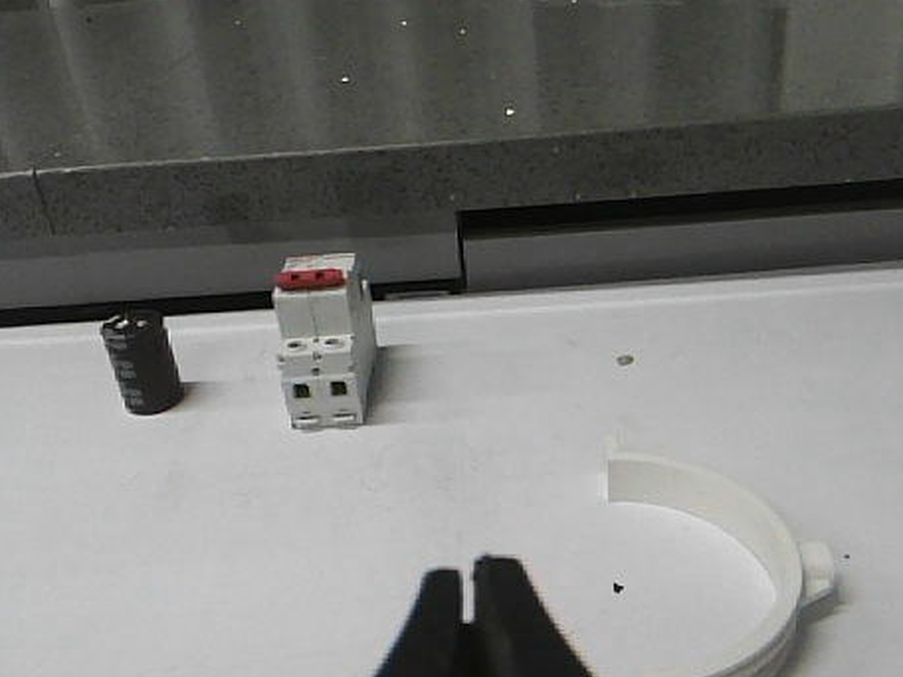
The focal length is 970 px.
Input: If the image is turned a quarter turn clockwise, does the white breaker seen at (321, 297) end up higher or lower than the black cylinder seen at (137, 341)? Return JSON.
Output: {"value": "lower"}
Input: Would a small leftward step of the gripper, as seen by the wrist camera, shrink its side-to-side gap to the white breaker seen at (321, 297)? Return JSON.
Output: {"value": "yes"}
